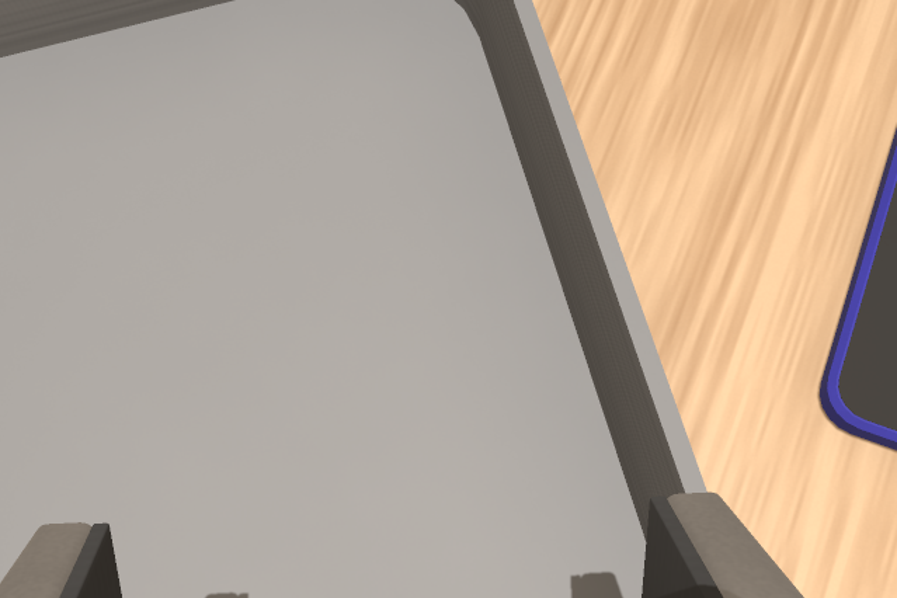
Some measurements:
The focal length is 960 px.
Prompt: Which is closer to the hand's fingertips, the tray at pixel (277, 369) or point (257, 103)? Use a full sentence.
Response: Of the two candidates, the tray and point (257, 103), the one nearest the TCP is the tray.

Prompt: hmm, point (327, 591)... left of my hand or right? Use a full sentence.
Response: For alignment with point (327, 591), the direction of travel is left.

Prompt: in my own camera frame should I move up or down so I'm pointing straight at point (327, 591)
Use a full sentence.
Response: In image space, the end effector points at point (327, 591) after moving down.

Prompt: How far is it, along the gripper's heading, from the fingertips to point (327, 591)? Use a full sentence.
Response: The gripper's remaining advance to be level with point (327, 591) is 8 cm.

